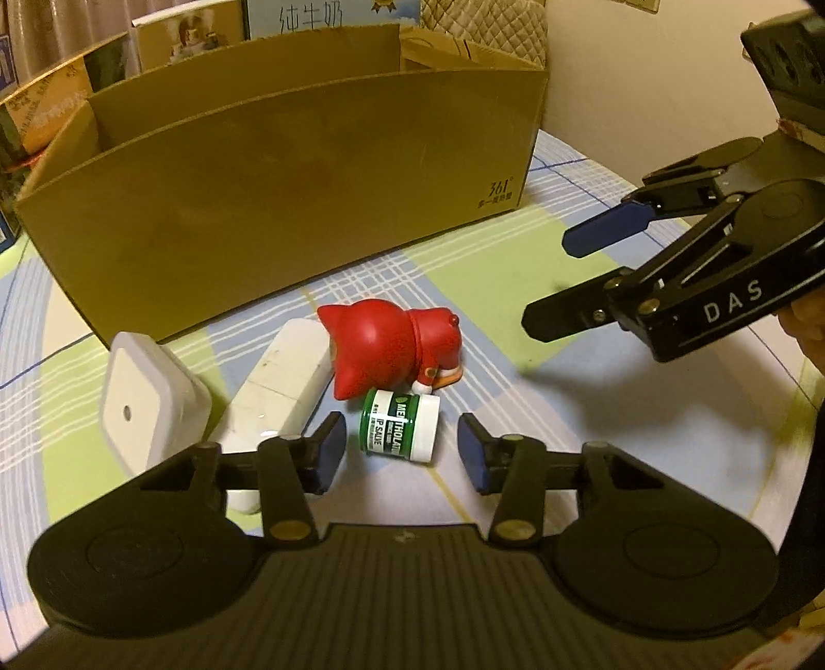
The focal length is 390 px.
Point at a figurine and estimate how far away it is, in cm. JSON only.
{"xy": [385, 347], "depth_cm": 17.6}
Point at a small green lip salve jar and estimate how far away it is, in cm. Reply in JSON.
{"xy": [399, 424], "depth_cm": 15.8}
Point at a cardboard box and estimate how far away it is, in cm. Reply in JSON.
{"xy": [216, 180], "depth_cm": 15.9}
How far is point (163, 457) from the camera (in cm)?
13.4
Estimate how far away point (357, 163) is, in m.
0.198
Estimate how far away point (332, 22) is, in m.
0.381
